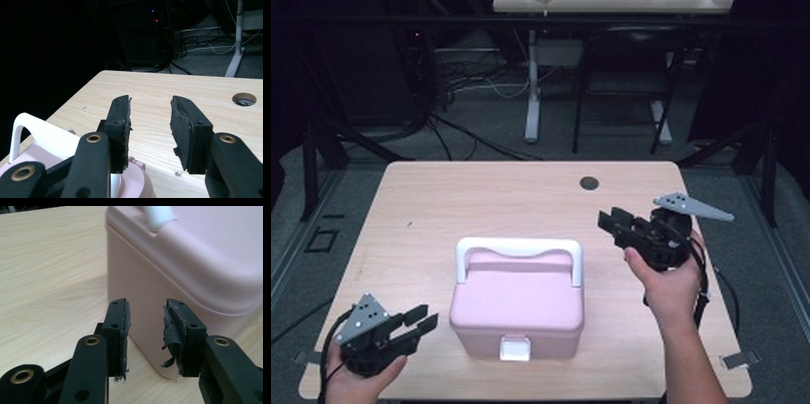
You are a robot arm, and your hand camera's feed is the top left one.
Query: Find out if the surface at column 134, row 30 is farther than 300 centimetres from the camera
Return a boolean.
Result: false
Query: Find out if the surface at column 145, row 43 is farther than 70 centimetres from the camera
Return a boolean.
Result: true
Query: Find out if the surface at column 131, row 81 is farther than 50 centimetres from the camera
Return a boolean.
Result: true
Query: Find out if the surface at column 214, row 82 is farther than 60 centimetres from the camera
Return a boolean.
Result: false
